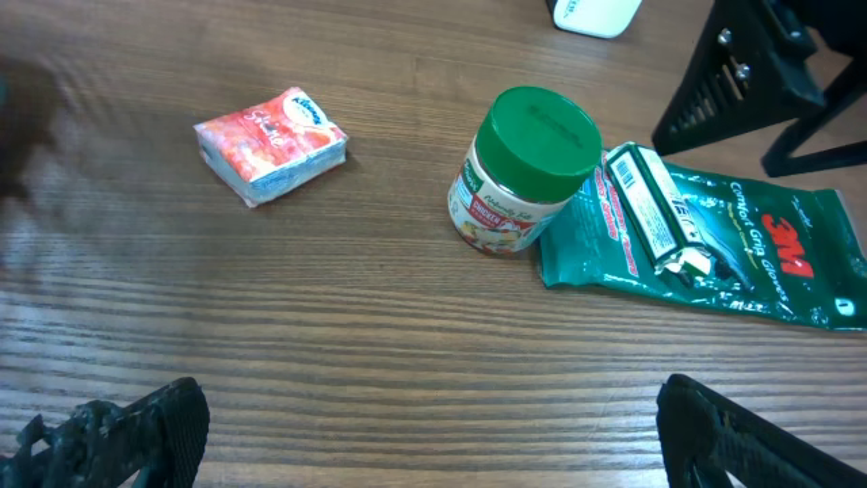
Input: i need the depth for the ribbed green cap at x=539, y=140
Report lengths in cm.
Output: About 23.0 cm from the camera.
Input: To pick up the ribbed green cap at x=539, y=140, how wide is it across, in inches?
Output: 2.4 in
